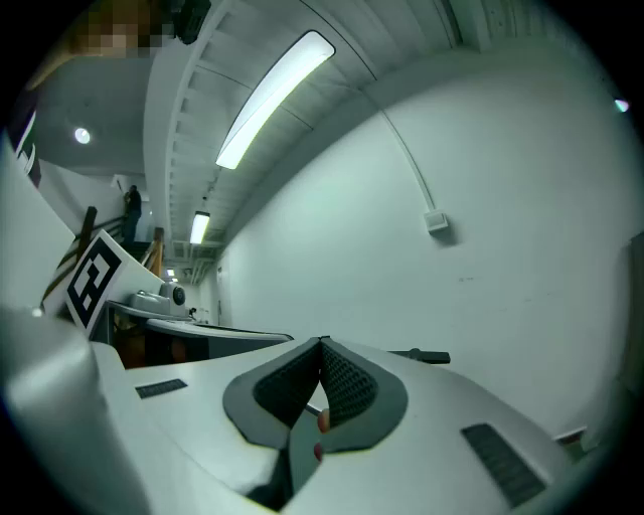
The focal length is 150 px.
what is distance of the spot at (301, 331) to the camera
Give it in centimeters.
Answer:
113.8
I'm wondering how far the spot at (408, 339) is from the spot at (344, 380). Give it in centimeters.
Answer:
73.6
Which would the camera see as farther away: the spot at (369, 255) or the spot at (344, 380)?
Answer:
spot at (369, 255)
Distance of the spot at (371, 201) from the lens? Give it in centimeters.
Answer:
78.8
What's the camera's distance to the spot at (447, 238)? Give it in centimeters.
Answer:
53.7
Pick the nearer of the spot at (408, 339) and the spot at (343, 217).
Answer:
spot at (408, 339)
How far is the spot at (301, 331) to the spot at (343, 217)? Give it in centimeters.
Answer:
91.0
